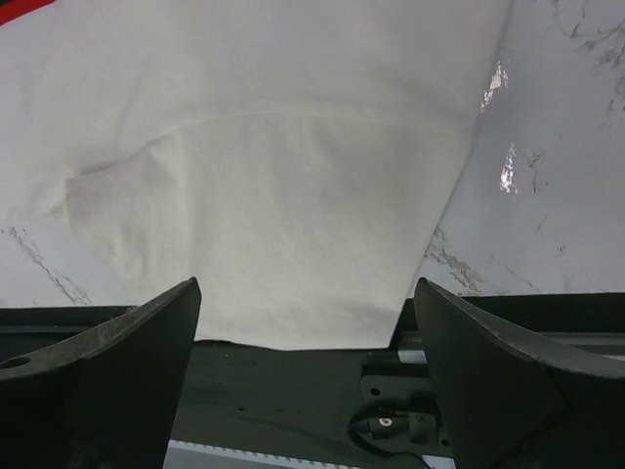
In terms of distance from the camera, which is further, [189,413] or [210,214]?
[189,413]

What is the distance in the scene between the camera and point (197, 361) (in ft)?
1.008

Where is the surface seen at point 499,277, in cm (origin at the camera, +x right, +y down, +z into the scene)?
(10.0, 2.2, 20.1)

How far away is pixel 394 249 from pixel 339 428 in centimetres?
15.6

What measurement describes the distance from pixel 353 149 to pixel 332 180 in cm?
2.0

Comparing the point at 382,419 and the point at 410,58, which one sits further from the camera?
the point at 382,419

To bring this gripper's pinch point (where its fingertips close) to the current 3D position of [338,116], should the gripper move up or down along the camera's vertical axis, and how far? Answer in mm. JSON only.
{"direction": "up", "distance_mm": 80}

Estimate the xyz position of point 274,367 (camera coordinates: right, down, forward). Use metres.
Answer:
(-0.026, 0.097, 0.280)

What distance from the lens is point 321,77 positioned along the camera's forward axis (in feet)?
0.610

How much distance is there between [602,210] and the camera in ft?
0.564

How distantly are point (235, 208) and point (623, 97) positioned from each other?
0.195 m

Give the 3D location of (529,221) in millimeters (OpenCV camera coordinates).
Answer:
(107, -7, 184)

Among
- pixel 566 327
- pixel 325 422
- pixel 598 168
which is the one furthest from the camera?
pixel 325 422

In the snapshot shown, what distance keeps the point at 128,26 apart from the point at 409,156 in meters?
0.167

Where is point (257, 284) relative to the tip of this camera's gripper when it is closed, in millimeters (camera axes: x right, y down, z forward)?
(-34, 12, 107)

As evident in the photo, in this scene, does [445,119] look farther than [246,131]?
No

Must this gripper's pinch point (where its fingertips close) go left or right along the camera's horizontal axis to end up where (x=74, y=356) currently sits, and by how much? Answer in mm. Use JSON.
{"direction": "left", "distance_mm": 46}

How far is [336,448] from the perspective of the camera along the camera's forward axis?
11.63 inches

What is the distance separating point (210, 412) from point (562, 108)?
1.084 feet

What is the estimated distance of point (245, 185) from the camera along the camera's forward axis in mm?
226

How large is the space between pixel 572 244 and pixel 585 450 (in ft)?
0.492

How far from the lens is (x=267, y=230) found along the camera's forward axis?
0.235 meters

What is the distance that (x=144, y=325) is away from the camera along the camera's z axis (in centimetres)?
10.0

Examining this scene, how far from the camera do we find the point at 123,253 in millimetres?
285

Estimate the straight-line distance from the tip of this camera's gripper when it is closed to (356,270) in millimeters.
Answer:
83

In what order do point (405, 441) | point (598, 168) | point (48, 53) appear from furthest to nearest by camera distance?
1. point (405, 441)
2. point (48, 53)
3. point (598, 168)

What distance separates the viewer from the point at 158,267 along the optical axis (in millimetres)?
279
